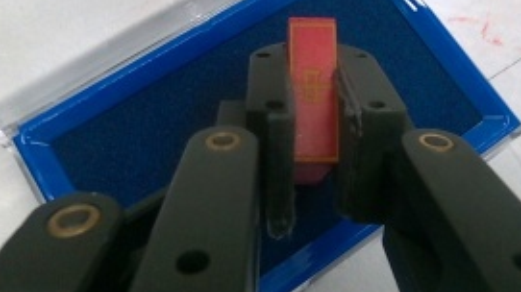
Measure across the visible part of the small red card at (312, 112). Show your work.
Real size ~ 4.2 cm
Edge pixels: (312, 18), (312, 183)
Apparent size = 183 - 18 = 165 px
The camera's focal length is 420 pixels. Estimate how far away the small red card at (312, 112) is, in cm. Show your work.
Depth = focal length * real size / apparent size = 420 * 4.2 / 165 = 10.7 cm
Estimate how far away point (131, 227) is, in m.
0.07
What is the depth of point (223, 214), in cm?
6.2
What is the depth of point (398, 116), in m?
0.08
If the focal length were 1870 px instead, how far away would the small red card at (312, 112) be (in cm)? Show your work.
Depth = focal length * real size / apparent size = 1870 * 4.2 / 165 = 47.6 cm
